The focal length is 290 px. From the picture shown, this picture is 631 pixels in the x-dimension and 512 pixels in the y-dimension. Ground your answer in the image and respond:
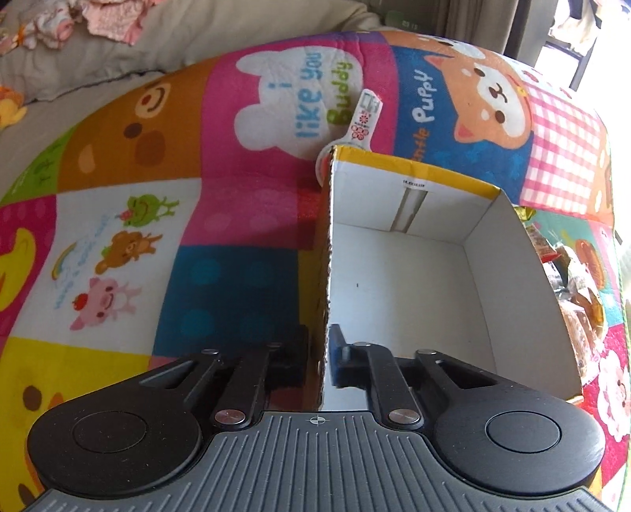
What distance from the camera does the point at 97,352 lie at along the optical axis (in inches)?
6.33

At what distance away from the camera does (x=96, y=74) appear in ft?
2.056

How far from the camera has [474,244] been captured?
0.239 m

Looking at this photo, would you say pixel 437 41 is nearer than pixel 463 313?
No

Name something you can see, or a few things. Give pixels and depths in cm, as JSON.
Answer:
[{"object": "yellow cardboard box", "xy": [397, 276], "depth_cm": 22.8}, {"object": "colourful cartoon mat", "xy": [157, 196], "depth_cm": 27.1}]

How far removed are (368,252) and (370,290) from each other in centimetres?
3.8

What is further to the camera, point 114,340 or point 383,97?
point 383,97

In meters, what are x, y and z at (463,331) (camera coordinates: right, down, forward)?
(0.111, 0.052, 0.198)

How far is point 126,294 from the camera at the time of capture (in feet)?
0.640

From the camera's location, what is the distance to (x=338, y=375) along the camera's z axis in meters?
0.093

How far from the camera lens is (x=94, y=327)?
0.174 m

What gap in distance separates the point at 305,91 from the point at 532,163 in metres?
0.303

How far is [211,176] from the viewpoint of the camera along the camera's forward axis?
279 mm

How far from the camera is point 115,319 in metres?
0.180

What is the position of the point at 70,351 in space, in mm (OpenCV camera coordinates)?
(-185, 68, 158)

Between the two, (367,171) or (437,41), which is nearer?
(367,171)

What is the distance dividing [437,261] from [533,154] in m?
0.236

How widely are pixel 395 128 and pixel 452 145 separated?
7.1cm
